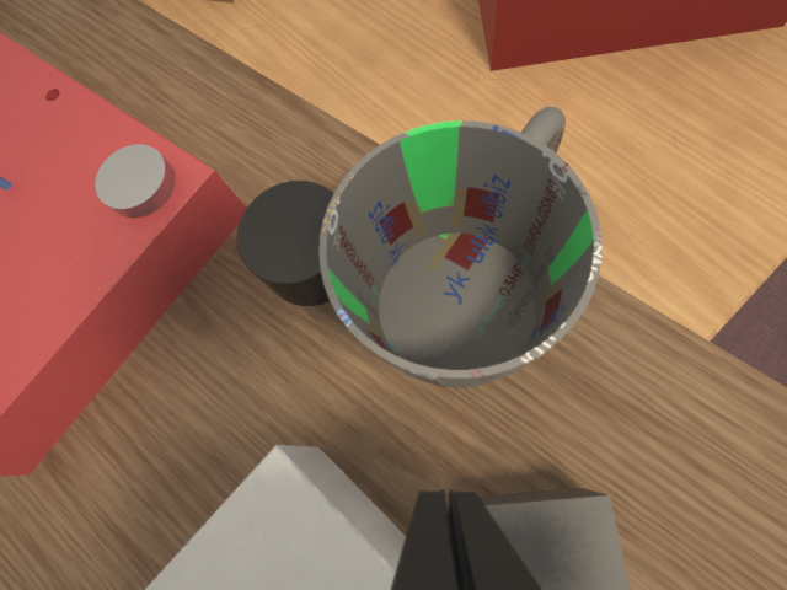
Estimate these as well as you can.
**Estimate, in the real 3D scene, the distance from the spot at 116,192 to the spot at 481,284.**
~15.6 cm

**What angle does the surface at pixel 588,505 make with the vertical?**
~90 deg

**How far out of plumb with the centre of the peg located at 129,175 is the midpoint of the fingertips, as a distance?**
~17.5 cm

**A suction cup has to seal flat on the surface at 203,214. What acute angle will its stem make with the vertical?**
~90 deg

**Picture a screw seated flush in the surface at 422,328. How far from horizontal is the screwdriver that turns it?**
~90 deg

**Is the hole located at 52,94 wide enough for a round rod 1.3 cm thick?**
no

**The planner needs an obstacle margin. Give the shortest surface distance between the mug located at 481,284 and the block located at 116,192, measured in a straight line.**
~7.2 cm

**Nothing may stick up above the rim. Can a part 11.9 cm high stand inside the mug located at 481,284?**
no

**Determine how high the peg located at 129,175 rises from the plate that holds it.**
~0.8 cm

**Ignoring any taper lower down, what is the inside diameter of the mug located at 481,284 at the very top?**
~7.9 cm

